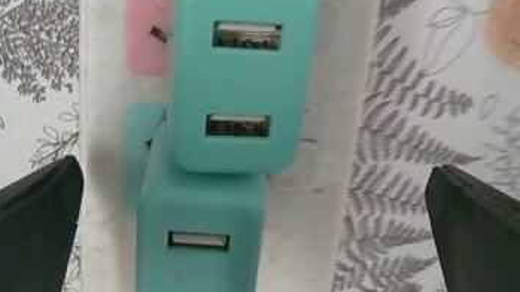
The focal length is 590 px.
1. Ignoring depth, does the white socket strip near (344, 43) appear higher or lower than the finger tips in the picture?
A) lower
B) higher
B) higher
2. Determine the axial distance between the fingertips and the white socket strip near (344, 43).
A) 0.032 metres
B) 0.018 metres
A) 0.032 metres
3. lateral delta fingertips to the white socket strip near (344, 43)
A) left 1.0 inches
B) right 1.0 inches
B) right 1.0 inches
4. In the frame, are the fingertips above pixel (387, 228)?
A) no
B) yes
B) yes
